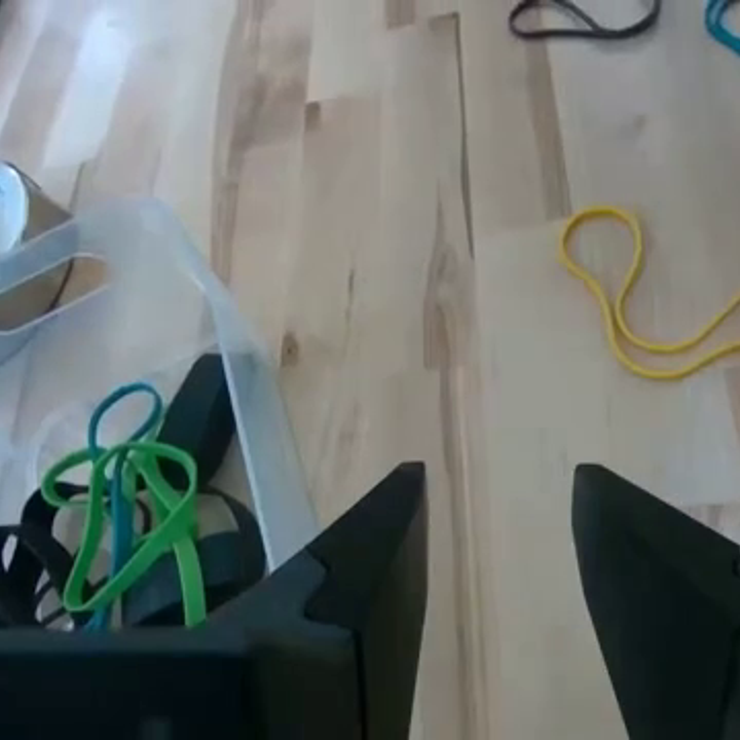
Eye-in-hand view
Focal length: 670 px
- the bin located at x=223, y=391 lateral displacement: left by 99 mm
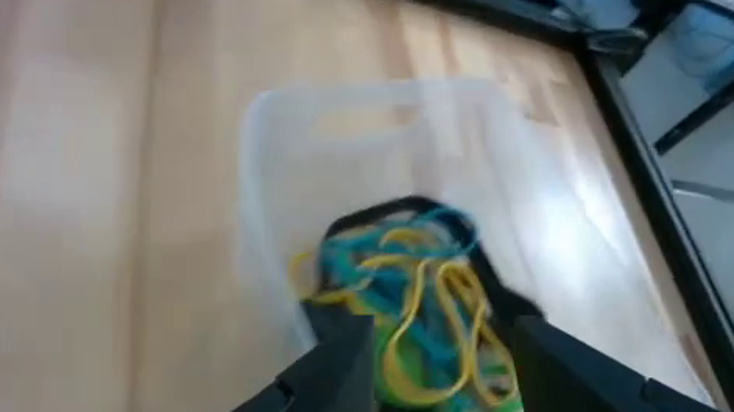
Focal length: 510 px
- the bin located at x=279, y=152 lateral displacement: left by 81 mm
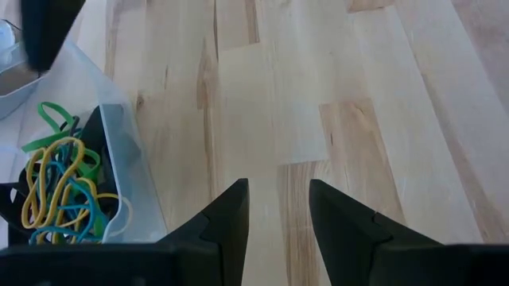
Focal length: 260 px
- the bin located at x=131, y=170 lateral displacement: left by 124 mm
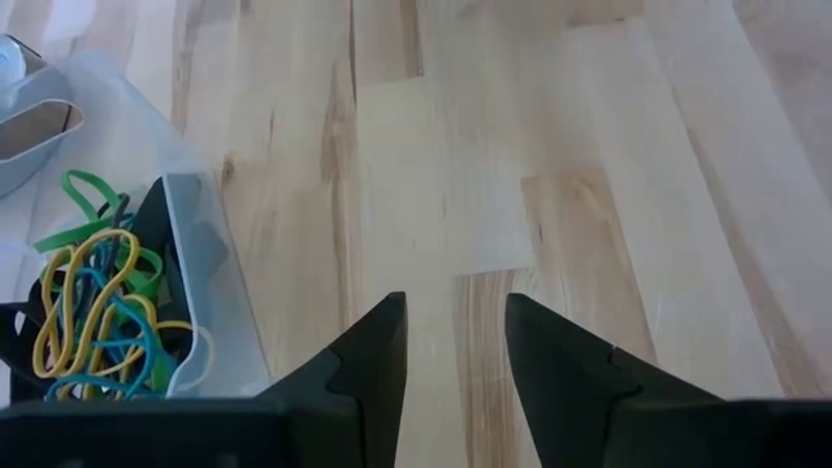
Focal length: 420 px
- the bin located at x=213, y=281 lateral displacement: left by 126 mm
